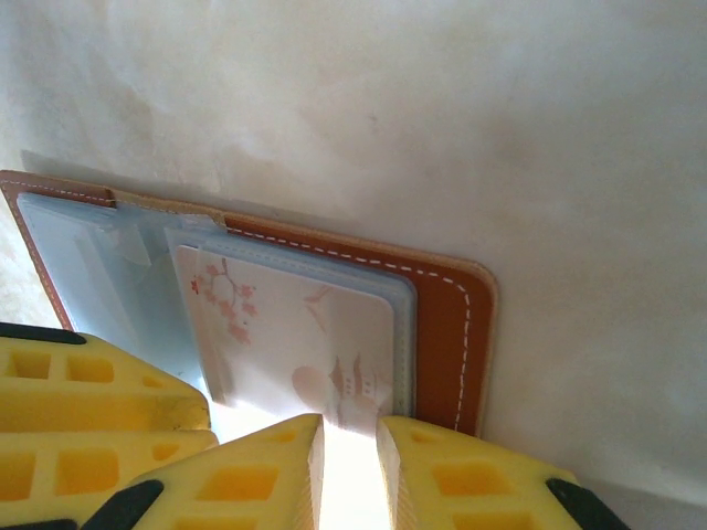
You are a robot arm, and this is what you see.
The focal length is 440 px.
### Depth comparison between point (x=129, y=441) and point (x=116, y=330): which is farther?
a. point (x=129, y=441)
b. point (x=116, y=330)
b

### Give me the range from the camera to point (x=99, y=426).
a. 9.7 cm
b. 6.5 cm
a

### Work out how far point (x=271, y=293) is from the camera's viewpoint.
a. 9.2 cm
b. 16.0 cm
a

### Q: distance between point (x=239, y=426) and point (x=129, y=441)?
a. 2.4 cm
b. 4.2 cm
b

### hey which is further back, point (x=221, y=118) or point (x=633, y=369)
a. point (x=221, y=118)
b. point (x=633, y=369)
a

### Tell me the distance between point (x=116, y=330) and point (x=221, y=118).
a. 15.2 cm
b. 2.6 cm
c. 4.7 cm
d. 8.5 cm
d

### Tell me the distance from the viewpoint to point (x=239, y=426).
a. 12.5 cm
b. 24.5 cm
c. 6.3 cm
a

